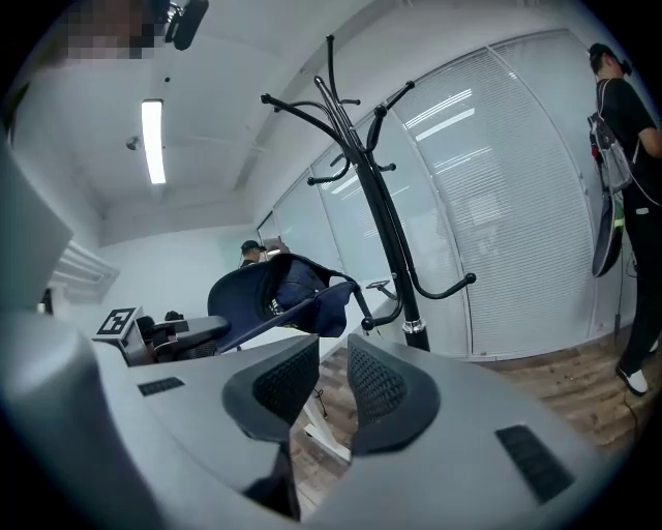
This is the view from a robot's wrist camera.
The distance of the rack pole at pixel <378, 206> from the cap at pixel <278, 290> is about 24.2 centimeters.
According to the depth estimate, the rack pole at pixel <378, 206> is 28.7 centimeters from the camera.
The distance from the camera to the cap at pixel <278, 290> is 26.2 centimeters.
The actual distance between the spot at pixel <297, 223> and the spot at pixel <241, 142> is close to 155.7 centimeters.
